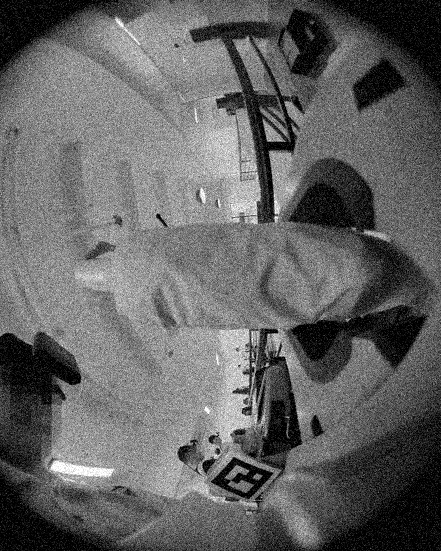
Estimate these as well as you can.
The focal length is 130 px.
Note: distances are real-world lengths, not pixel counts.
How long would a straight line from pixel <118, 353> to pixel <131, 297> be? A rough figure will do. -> 3.4 m
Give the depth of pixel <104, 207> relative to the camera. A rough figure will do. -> 2.0 m
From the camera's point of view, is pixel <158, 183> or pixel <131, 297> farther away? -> pixel <158, 183>
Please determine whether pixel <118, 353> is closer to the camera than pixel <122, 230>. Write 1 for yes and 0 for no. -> 1
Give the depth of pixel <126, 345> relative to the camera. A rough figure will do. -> 2.4 m
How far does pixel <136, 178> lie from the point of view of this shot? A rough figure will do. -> 2.7 m
